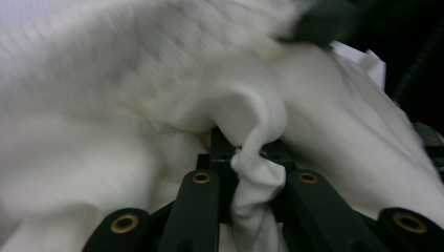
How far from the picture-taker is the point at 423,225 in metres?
0.056

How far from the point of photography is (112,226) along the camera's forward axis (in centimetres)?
5.9

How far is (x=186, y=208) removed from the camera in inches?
2.42

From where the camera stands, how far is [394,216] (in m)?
0.060

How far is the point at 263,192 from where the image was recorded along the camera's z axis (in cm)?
7.6

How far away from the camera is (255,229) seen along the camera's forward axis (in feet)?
0.264

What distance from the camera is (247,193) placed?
78 millimetres

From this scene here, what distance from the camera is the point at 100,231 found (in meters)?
0.058
